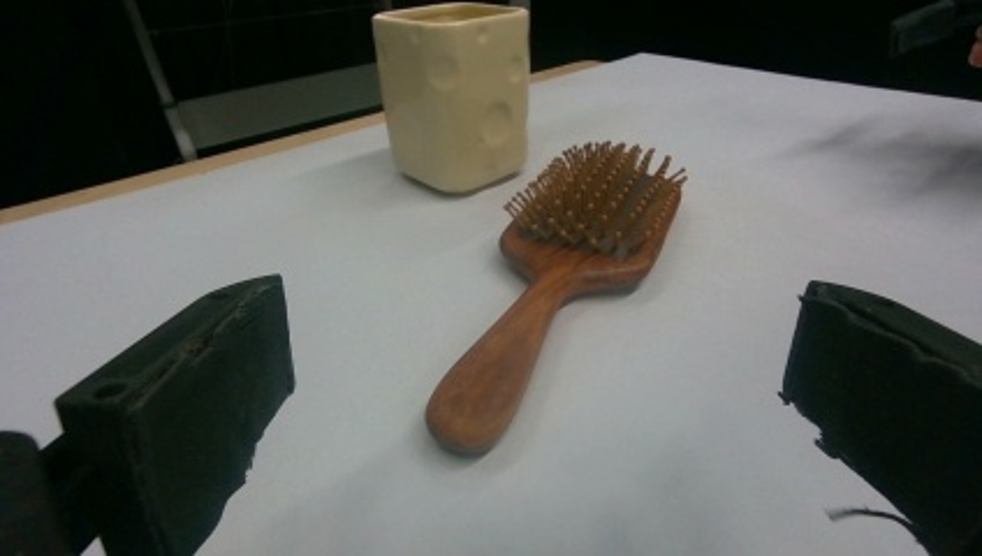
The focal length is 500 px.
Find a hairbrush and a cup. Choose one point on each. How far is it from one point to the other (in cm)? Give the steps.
Hairbrush: pixel (545, 288), depth ~ 23.4 cm
Cup: pixel (455, 93), depth ~ 30.9 cm
Gap in the image plane ~ 12.8 cm
Depth gap = 30.9 - 23.4 = 7.5 cm
Straight-line distance = sqrt(gap in the image plane**2 + depth gap**2) = sqrt(12.8**2 + 7.5**2) = 14.8 cm
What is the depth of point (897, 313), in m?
0.074
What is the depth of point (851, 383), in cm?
7.7
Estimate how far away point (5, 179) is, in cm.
137.3
